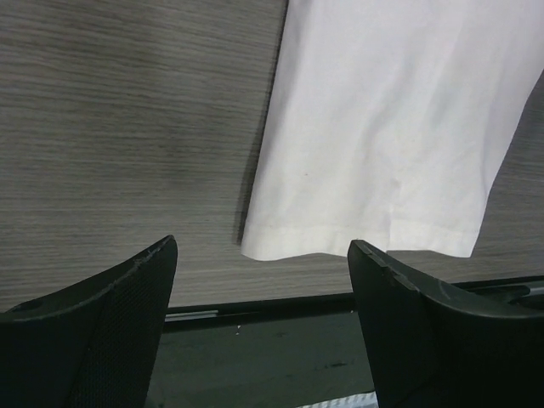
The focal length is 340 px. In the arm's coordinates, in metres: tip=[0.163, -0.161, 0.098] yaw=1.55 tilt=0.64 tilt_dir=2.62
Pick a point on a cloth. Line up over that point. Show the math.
Cloth: at (399, 98)
Spot straight below the gripper: (223, 195)
Offset right in the picture ~ 0.133 m
Offset up in the picture ~ 0.063 m
Picture right, in the arm's axes = (cos(yaw), sin(yaw)) = (cos(1.55), sin(1.55)) = (0.021, 1.000)
Picture up, in the arm's axes = (-sin(yaw), cos(yaw)) = (-1.000, 0.021)
Move = offset right * picture right + offset up * picture up = 0.133 * (0.021, 1.000) + 0.063 * (-1.000, 0.021) = (-0.060, 0.134) m
New position = tip + move = (0.163, -0.161) + (-0.060, 0.134) = (0.103, -0.027) m
Length of the move = sqrt((-0.060)**2 + 0.134**2) = 0.147 m
Lined up already (within 0.02 m)? 0.147 >= 0.02, so no
